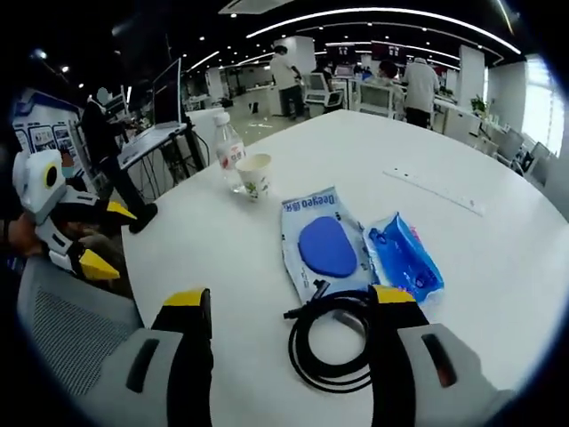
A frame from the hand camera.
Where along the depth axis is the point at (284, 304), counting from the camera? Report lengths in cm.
21.5 cm
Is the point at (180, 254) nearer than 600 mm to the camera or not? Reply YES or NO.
YES
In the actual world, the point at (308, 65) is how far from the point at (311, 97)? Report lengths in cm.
269.1 cm
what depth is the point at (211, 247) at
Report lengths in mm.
300 mm
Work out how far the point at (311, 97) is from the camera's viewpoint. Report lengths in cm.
262.2 cm
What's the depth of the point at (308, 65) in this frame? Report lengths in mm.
4099 mm
